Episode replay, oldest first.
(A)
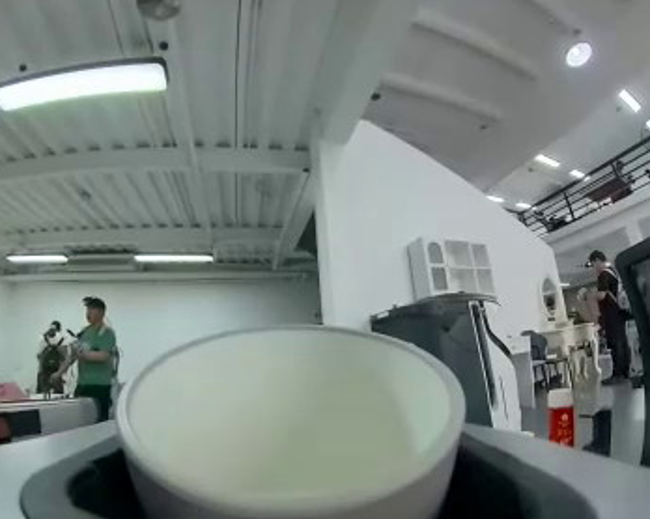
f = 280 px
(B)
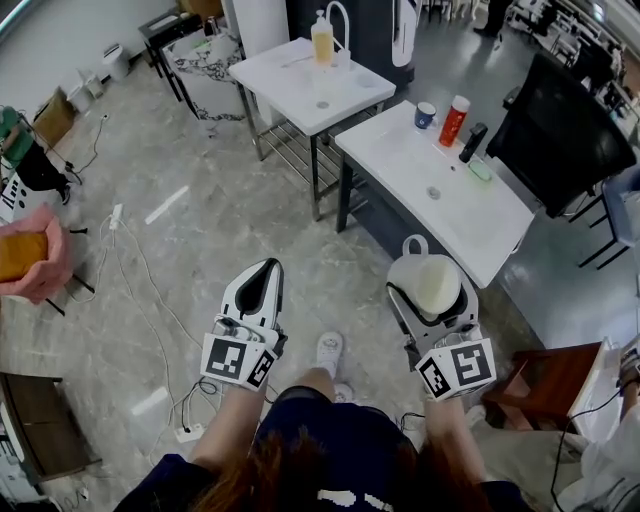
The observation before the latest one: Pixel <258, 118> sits 7.5 feet from the camera.
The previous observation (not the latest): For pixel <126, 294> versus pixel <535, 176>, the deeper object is pixel <535, 176>.
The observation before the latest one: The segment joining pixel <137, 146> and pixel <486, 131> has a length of 29.7 feet.
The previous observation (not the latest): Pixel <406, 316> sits 5.1 feet from the camera.
